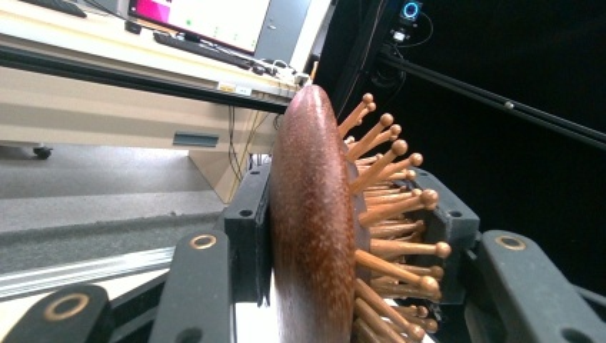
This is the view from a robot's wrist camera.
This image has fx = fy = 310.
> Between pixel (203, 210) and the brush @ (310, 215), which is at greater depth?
pixel (203, 210)
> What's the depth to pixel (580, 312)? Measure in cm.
5.1cm
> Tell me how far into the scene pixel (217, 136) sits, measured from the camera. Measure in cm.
151.3cm
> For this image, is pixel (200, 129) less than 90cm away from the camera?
no
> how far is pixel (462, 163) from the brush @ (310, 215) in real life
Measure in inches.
49.7in
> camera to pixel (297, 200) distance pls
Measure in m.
0.071m
